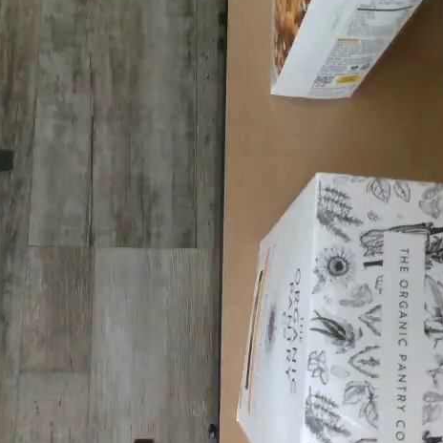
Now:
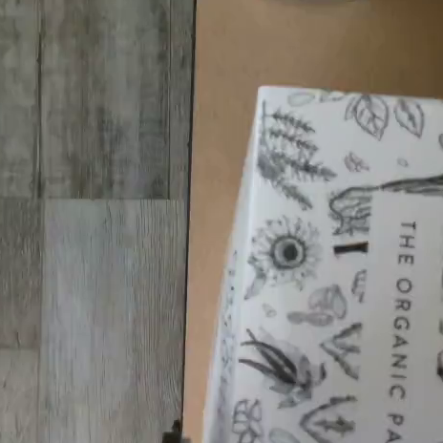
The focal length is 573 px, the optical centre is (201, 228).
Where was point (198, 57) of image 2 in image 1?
[228, 139]
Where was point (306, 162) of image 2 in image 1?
[346, 215]
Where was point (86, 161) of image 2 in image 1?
[129, 217]
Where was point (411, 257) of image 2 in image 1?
[406, 268]
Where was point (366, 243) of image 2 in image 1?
[381, 261]
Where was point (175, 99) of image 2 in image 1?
[200, 168]
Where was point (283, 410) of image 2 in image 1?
[338, 354]
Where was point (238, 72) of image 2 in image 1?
[258, 150]
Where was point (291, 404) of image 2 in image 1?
[343, 351]
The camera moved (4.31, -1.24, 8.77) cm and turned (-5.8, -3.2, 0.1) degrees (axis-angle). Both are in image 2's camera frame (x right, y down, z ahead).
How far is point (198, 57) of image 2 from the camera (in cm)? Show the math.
Match in image 1: (228, 139)
Lens distortion: small
With the camera's turn undone = (228, 139) rotated by (5.8, 3.2, -0.1) degrees = (261, 78)
Disparity in x = 261 − 198 = 63 px
Pixels from centre = 261 − 201 = 60 px
Depth = (focal length × move right − pixels from centre × move ahead) ÷ disparity = (573 × 4.31 − 60 × 8.77) ÷ 63 = (2469.63 − 526.2) ÷ 63 = 1943.43 ÷ 63 = 30.8 cm
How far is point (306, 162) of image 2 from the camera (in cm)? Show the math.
Match in image 1: (346, 215)
Lens distortion: small
With the camera's turn undone = (346, 215) rotated by (5.8, 3.2, -0.1) degrees = (382, 156)
Disparity in x = 382 − 306 = 76 px
Pixels from centre = 382 − 201 = 181 px
Depth = (focal length × move right − pixels from centre × move ahead) ÷ disparity = (573 × 4.31 − 181 × 8.77) ÷ 76 = (2469.63 − 1587.37) ÷ 76 = 882.26 ÷ 76 = 11.6 cm
